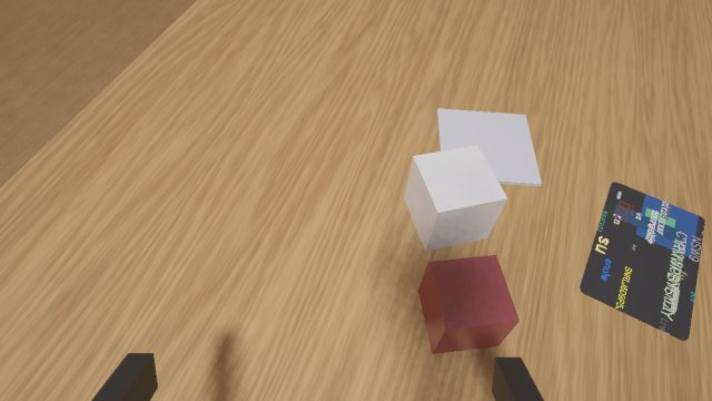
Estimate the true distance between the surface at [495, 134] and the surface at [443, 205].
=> around 10cm
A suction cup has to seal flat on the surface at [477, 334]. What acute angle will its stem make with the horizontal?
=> around 0°
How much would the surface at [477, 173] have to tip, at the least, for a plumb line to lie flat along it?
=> around 90°
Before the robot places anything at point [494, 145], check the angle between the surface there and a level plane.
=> around 0°
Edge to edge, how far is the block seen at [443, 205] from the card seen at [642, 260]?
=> around 5cm
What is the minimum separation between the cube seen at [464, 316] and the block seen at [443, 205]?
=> around 2cm
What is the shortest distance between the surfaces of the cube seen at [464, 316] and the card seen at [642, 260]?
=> around 5cm
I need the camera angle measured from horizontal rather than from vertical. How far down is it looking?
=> around 53°
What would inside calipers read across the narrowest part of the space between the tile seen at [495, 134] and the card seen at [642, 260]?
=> around 4cm
